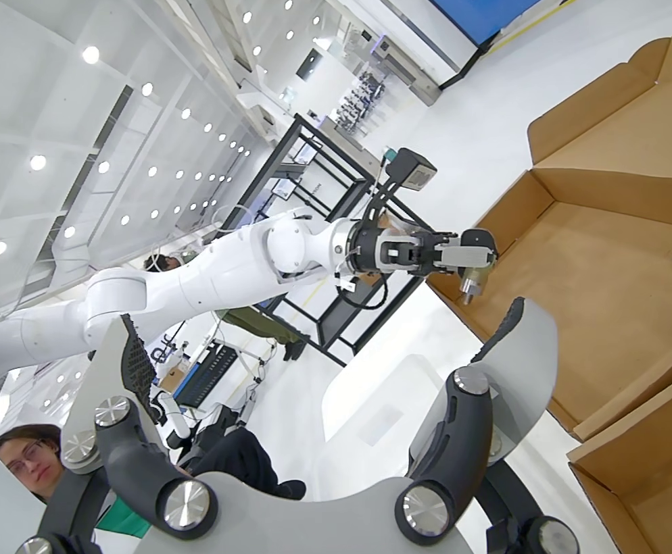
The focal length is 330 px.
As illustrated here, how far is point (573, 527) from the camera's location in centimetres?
23.7

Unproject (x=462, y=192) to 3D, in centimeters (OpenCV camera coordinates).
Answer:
(82.1, -55.1, 226.8)

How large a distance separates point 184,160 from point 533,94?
5213 millimetres

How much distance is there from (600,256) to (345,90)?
18.794ft

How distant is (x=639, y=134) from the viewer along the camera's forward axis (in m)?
0.38

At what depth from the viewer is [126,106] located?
13.065ft

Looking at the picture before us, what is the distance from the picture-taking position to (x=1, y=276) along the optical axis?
3627 mm

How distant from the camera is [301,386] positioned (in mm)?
2583

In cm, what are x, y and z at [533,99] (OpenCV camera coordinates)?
(129.5, -117.4, 221.6)

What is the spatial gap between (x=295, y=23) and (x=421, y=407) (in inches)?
250.34

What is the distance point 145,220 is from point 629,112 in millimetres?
6317

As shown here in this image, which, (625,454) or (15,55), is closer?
(625,454)

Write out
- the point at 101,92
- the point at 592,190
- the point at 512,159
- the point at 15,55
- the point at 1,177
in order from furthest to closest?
the point at 101,92, the point at 1,177, the point at 15,55, the point at 512,159, the point at 592,190

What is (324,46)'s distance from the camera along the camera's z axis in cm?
520.2

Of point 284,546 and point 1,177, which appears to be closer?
point 284,546

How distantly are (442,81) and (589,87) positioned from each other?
185.96 inches

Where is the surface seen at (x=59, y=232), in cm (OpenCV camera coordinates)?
(-378.7, -58.5, 414.2)

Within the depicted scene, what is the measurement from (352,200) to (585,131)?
103.8 cm

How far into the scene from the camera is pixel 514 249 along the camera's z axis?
493 mm

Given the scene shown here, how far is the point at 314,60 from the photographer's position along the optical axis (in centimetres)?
537.3

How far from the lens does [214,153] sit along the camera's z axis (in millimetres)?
5757

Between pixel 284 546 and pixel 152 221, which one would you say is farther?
pixel 152 221

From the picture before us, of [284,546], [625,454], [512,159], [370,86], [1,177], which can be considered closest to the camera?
[284,546]
